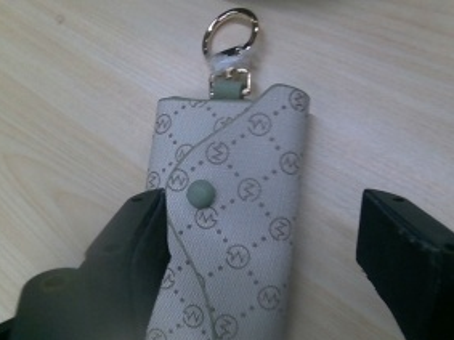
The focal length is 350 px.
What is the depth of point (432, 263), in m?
0.070
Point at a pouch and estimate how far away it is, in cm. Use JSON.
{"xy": [230, 233], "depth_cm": 12.5}
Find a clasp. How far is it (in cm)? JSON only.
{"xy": [230, 32], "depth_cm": 16.1}
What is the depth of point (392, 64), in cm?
14.0
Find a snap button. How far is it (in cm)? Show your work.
Location: (201, 193)
Edges: (191, 204), (211, 183)
Apparent size = √((211 − 191)² + (204 − 183)²) = 29 px
True size ≈ 1.0 cm
Depth = focal length × true size ÷ apparent size = 350 × 1.0 ÷ 29 = 12.1 cm
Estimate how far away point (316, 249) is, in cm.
14.1
